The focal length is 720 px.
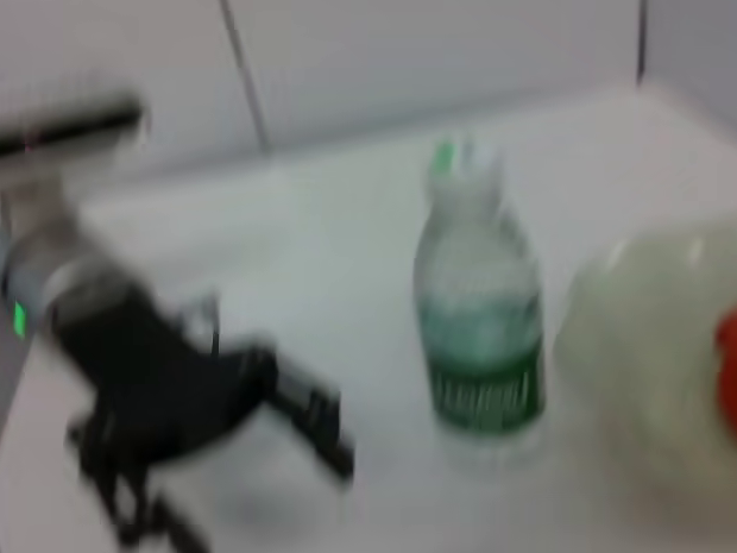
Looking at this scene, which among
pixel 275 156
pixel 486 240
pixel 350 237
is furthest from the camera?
pixel 275 156

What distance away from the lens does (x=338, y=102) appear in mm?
765

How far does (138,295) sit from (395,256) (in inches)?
10.36

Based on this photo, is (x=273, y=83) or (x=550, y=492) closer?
(x=550, y=492)

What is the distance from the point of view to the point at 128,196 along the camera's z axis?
76.3 cm

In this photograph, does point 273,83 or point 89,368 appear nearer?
point 89,368

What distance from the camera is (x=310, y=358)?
19.13 inches

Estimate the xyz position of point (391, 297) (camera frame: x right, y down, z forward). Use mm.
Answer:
(17, 16, 528)

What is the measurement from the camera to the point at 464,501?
1.211ft

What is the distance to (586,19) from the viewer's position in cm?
73.5

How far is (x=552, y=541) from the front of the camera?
342mm

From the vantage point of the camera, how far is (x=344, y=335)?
1.643ft

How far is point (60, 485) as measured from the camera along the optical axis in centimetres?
42.6

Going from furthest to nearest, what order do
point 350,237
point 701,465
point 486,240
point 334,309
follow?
point 350,237 > point 334,309 > point 701,465 > point 486,240

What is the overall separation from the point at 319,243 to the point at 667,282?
289 millimetres

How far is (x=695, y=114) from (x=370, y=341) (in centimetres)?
41.9

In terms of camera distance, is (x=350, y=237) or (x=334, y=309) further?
(x=350, y=237)

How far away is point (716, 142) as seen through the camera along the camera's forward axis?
2.108 feet

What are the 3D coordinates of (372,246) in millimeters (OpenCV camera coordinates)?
(3, -25, 594)

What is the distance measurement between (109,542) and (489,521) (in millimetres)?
199

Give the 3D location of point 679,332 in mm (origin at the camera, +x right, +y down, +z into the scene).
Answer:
(183, 33, 425)

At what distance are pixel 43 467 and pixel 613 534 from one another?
0.327 metres

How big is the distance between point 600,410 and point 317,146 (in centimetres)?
48.1
